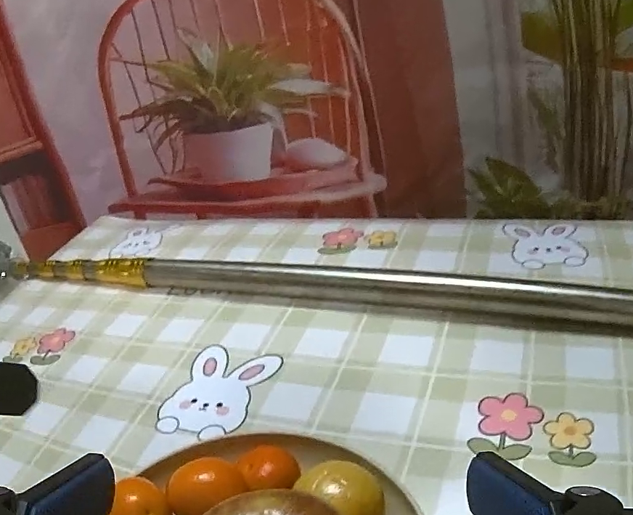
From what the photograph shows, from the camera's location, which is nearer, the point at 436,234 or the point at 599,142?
the point at 436,234

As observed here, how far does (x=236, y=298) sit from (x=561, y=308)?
31.0 cm

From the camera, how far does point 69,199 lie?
102.1 centimetres

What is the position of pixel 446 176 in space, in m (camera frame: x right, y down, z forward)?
(0.203, -0.129, 0.830)

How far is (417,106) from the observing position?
0.784m

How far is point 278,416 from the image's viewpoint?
39.3 centimetres

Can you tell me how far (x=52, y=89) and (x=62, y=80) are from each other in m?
0.032

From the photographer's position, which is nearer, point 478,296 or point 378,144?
point 478,296

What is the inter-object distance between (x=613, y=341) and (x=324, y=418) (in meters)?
0.239

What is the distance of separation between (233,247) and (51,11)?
58.2 centimetres

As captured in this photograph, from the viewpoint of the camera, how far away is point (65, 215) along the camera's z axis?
104.5 cm

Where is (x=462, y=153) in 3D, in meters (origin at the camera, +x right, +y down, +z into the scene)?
(0.222, -0.162, 0.803)

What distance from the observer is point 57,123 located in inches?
36.71

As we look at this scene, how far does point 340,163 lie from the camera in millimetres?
865

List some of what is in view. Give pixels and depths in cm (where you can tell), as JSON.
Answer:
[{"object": "long metal rod", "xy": [462, 288], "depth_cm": 44.3}, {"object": "oranges", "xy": [205, 487]}, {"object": "yellowish-green round fruit", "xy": [342, 495]}]

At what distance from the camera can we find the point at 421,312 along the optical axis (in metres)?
0.464

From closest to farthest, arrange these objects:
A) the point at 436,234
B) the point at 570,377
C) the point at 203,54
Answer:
the point at 570,377 → the point at 436,234 → the point at 203,54

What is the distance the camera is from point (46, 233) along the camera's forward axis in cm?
108.1
